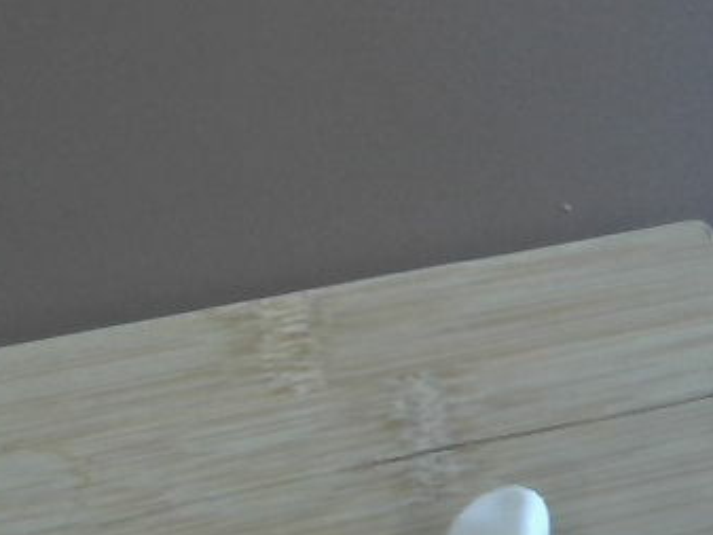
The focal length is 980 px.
Q1. What depth would a depth sensor at the camera report for point <174, 457>? [inches] Answer in JSON.
A1. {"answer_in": 7}

Q2. is point <650, 324> more distant from the lens than point <30, 106>
Answer in JSON.
A2. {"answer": false}

Q3. What's the range from the camera to point <487, 314>? [inches] Answer in JSON.
A3. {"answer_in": 7}

Q4. Please determine how far apart point <665, 409> and point <223, 174> are. [inches] Answer in JSON.
A4. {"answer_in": 4}

Q5. From this vantage point, how far off is point <665, 409>? [inches] Answer in JSON.
A5. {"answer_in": 7}

Q6. What's the length of the vector from point <599, 246> to point <174, 457>? [inches] Answer in JSON.
A6. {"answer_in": 3}

